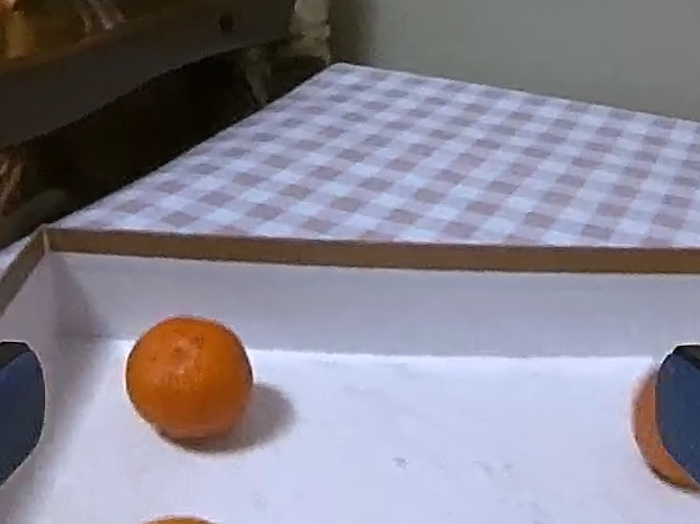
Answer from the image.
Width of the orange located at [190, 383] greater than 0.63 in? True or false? true
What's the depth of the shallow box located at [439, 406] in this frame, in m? about 0.294 m
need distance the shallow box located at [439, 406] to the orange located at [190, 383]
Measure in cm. about 8.4 cm
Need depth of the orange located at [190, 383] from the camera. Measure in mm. about 261 mm
